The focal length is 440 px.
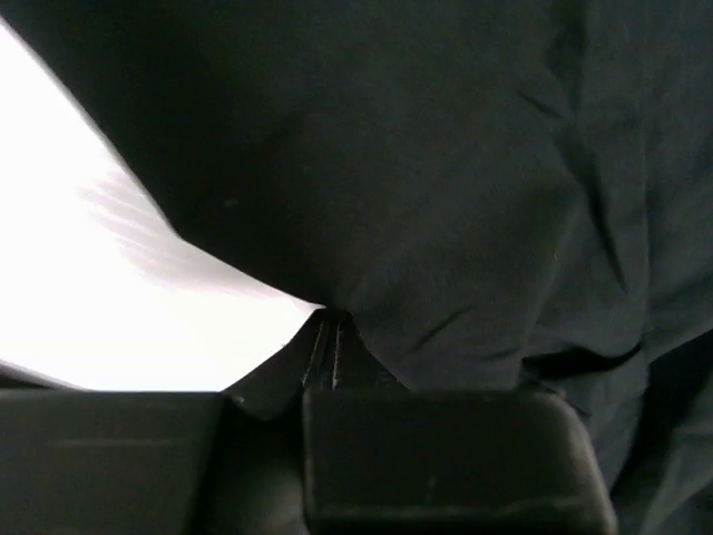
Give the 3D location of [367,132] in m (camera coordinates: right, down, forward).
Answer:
(0.005, -0.040, 0.126)

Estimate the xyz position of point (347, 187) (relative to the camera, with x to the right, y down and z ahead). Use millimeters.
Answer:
(0, -26, 134)

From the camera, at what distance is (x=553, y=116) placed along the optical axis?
13.4 centimetres

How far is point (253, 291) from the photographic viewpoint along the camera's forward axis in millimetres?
157

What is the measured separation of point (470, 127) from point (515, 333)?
89mm

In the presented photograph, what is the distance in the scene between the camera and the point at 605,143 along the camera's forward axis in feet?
0.466

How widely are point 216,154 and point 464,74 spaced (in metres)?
0.073

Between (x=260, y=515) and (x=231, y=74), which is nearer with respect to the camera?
(x=260, y=515)

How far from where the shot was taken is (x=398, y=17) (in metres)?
0.108

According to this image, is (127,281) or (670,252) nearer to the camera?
(127,281)

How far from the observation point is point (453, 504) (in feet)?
0.095

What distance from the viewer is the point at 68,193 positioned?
12.4cm

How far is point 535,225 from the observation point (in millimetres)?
156

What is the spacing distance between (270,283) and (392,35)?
8.6cm

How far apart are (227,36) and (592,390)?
0.221m

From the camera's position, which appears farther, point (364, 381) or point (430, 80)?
point (430, 80)

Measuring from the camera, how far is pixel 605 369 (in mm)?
217

